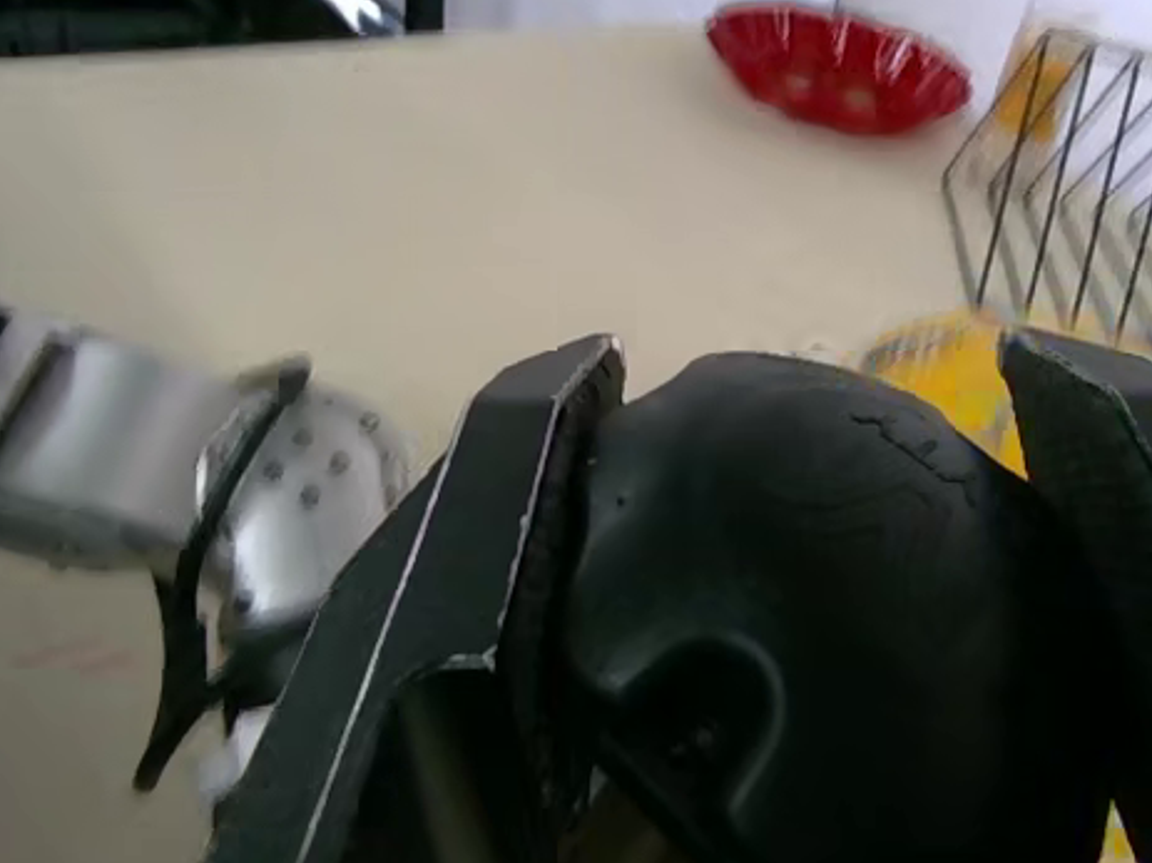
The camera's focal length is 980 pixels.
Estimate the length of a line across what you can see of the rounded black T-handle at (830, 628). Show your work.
True span ≈ 3.9 cm
Opposite edges: (566, 626), (1093, 630)
Span in pixels = √((1093 − 566)² + (630 − 626)²) = 527 px
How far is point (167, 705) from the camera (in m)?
0.258
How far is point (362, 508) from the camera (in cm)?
28.9
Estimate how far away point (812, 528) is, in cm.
6.8
